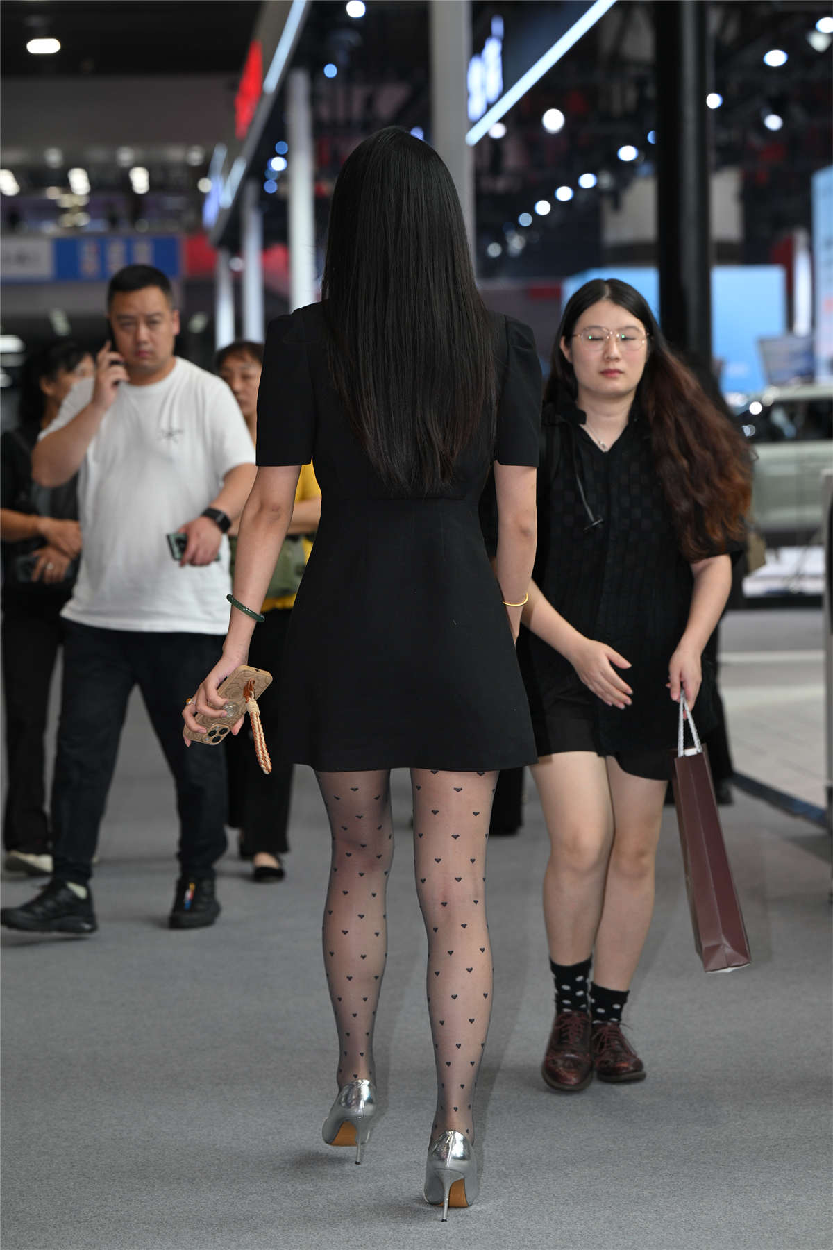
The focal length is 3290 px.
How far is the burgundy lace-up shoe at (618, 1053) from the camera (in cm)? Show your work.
Edges: (616, 1022), (616, 1084)
Real size parallel to the image plane: about 12.4 cm
Size in the image = 1084 - 1022 = 62 px
Depth = focal length * real size / size in the image = 3290 * 12.4 / 62 = 658.0 cm
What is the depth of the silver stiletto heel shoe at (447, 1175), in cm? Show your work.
Edges: (446, 1131), (446, 1219)
Real size parallel to the image plane: about 14.2 cm
Size in the image = 1219 - 1131 = 88 px
Depth = focal length * real size / size in the image = 3290 * 14.2 / 88 = 530.9 cm
